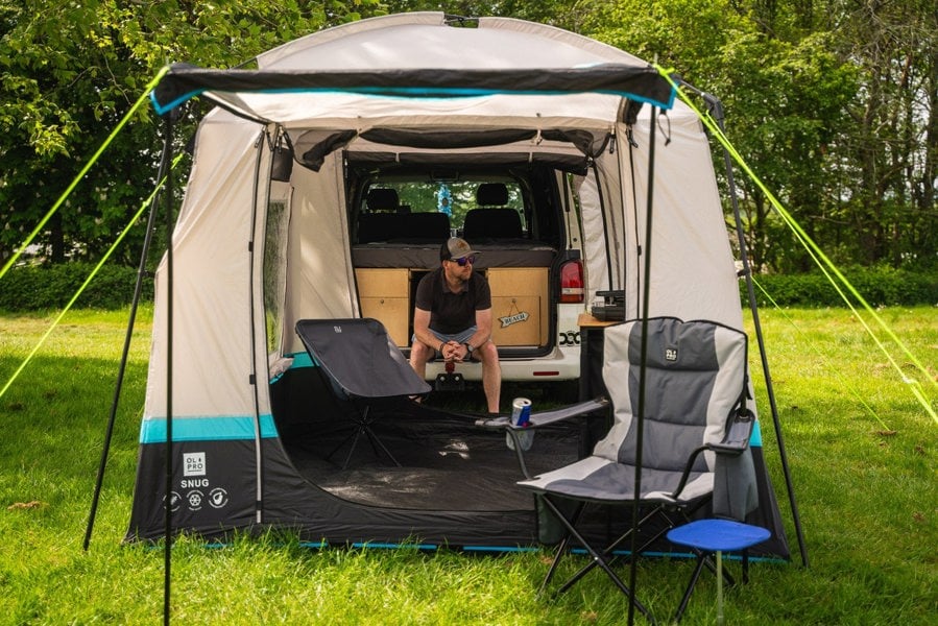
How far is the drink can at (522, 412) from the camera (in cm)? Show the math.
Edge pixels: (521, 397), (521, 427)
True size ≈ 12.1 cm
Size in the image = 427 − 397 = 30 px
Focal length ≈ 1000 px
Depth = focal length × true size / size in the image = 1000 × 12.1 / 30 = 403.3 cm
